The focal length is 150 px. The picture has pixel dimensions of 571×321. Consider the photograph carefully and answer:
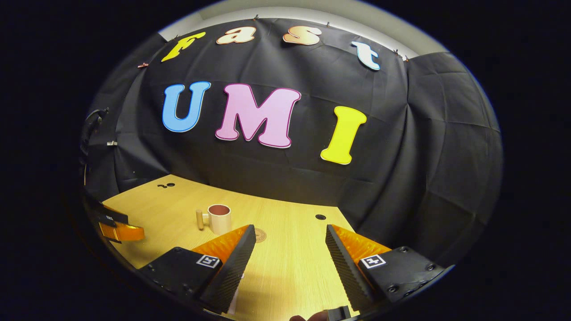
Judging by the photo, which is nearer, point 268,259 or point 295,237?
point 268,259

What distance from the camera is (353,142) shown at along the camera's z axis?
0.661 meters

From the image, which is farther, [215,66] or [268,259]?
[215,66]

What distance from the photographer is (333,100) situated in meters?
0.600

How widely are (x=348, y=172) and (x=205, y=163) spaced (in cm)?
77.1

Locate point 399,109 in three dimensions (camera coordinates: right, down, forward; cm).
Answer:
(68.7, -37.7, 60.9)

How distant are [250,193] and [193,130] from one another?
1.640 ft

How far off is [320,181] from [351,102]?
49.4 centimetres

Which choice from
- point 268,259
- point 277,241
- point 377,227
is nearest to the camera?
point 268,259

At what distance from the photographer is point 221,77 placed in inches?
20.73

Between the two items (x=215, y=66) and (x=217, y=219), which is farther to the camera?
(x=215, y=66)

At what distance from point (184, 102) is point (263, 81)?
1.410 ft

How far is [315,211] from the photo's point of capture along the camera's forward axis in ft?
2.245

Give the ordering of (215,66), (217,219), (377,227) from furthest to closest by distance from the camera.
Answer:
(377,227) → (215,66) → (217,219)

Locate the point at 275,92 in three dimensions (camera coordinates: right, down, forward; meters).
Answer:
(-0.050, -0.367, 0.574)

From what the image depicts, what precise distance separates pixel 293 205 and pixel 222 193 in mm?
388

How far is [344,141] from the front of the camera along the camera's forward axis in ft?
2.152

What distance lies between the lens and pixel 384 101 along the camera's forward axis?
1.962 ft

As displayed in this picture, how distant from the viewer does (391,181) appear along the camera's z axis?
0.639 m

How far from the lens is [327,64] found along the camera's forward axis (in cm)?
53.9

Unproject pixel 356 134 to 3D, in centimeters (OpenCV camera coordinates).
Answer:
(35.5, -17.3, 65.1)

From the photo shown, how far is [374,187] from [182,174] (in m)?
1.182

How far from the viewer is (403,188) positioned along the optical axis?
1.909ft
